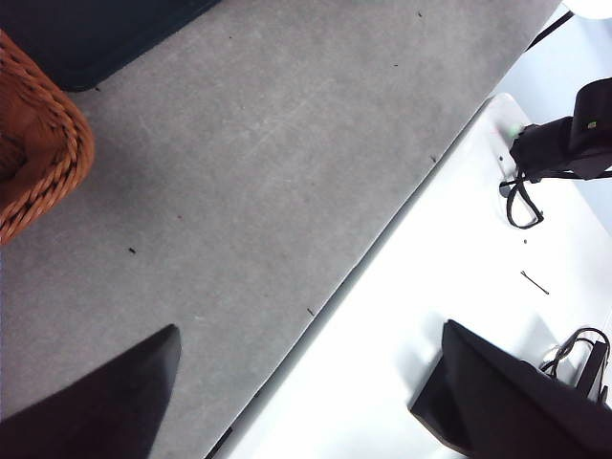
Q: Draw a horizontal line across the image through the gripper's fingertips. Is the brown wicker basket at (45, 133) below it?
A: no
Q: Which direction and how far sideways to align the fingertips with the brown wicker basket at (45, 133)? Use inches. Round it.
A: left: 6 in
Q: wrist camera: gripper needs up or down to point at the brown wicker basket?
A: up
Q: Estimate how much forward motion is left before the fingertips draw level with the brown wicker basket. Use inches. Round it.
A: 6 in
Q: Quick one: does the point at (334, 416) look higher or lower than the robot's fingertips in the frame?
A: lower
